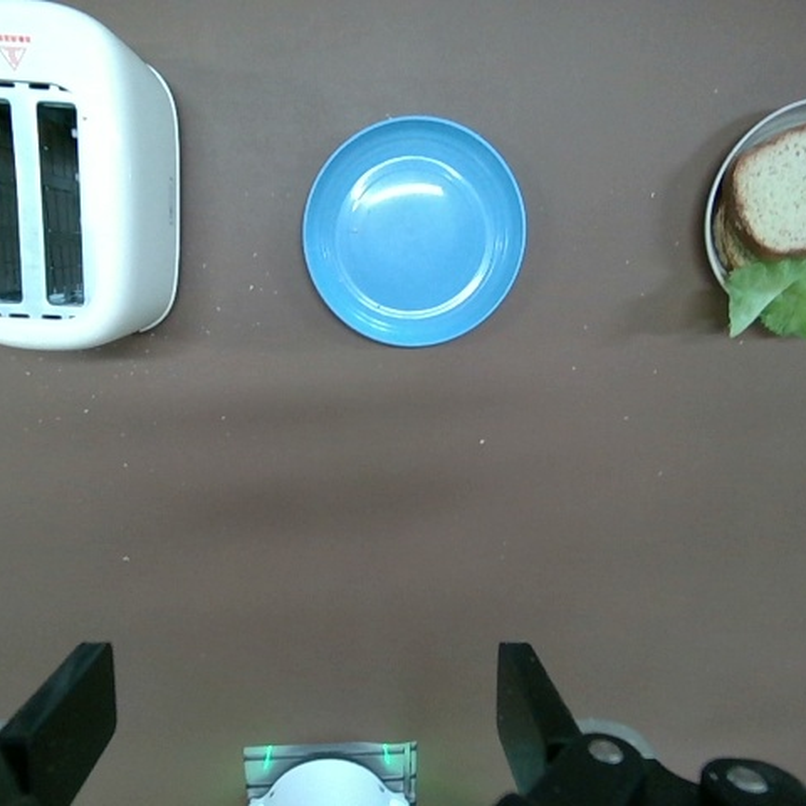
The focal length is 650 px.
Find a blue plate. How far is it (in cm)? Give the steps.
Position in the image: (415, 230)
Opposite edges: (414, 116), (414, 346)
Size in the image = 346 − 116 = 230 px
Actual size ≈ 19.9 cm
Distance from the camera = focal length × actual size / size in the image = 650 × 19.9 / 230 = 56.2 cm
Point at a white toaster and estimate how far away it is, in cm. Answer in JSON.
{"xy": [51, 170], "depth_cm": 43.5}
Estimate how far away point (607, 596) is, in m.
0.70
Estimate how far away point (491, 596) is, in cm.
69.7
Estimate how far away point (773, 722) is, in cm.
75.6
